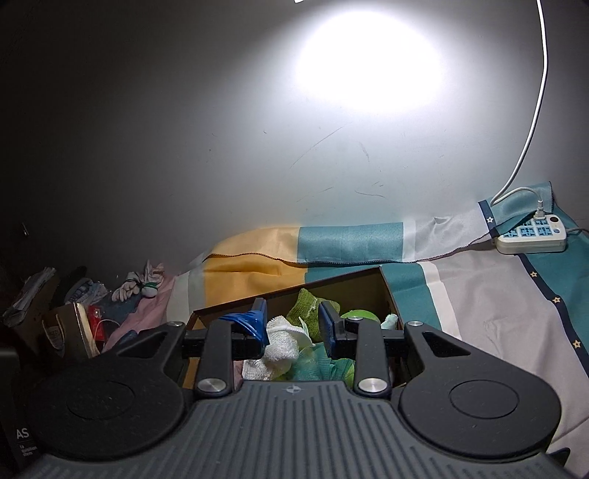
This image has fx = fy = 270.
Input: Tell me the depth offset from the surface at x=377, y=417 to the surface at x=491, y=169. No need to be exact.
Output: around 44 centimetres
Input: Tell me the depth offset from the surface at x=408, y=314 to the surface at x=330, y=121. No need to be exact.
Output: around 10 centimetres
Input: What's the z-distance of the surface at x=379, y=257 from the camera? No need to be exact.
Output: around 56 centimetres
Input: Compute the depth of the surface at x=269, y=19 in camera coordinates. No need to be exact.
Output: around 43 centimetres
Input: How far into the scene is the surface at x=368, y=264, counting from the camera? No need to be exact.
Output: around 57 centimetres
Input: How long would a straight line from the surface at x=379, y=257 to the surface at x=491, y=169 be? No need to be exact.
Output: around 33 centimetres
